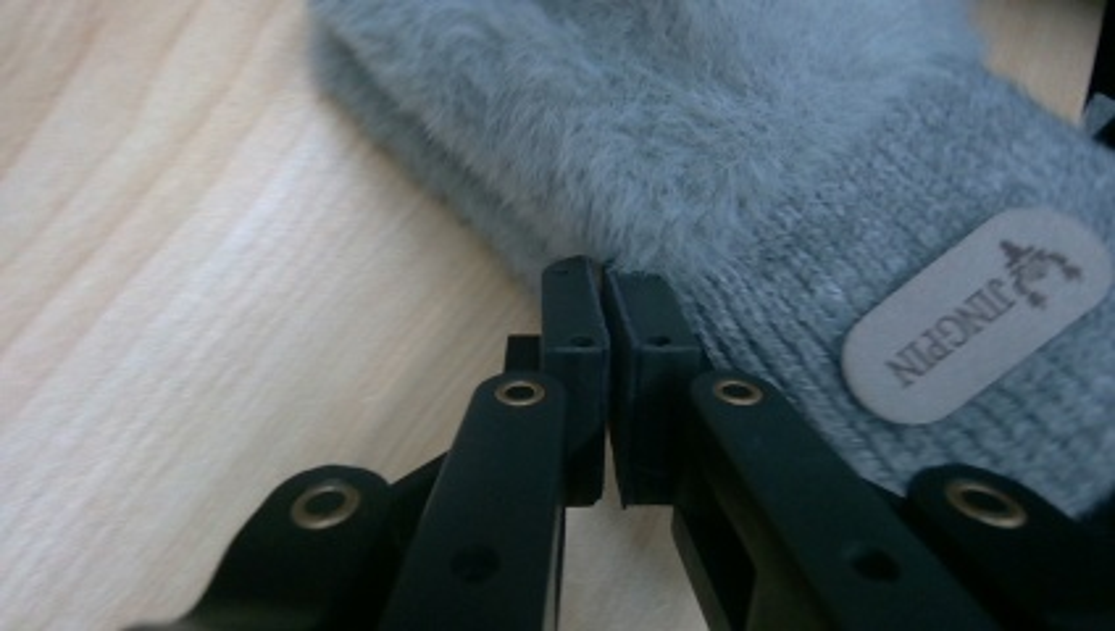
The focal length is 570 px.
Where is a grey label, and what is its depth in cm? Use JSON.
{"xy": [974, 316], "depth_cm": 10.1}
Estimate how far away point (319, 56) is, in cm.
14.6
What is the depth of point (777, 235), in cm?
11.2
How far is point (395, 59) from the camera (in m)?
0.122
